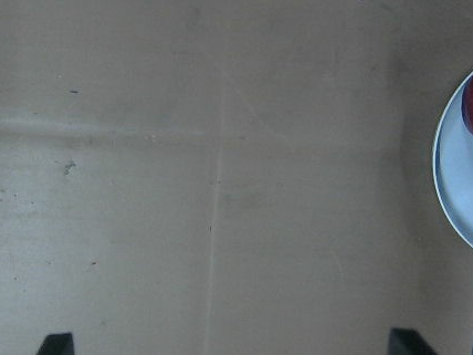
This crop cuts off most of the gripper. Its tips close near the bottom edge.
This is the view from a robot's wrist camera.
lateral/vertical alignment correction for the plate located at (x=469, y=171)
A rough figure will do. Don't use digits.
Answer: right: twenty centimetres; up: two centimetres
How far ahead of the fingertips is the plate, measured along the gripper's pointing direction? A rough figure will do. Don't use digits.
Answer: twenty-five centimetres
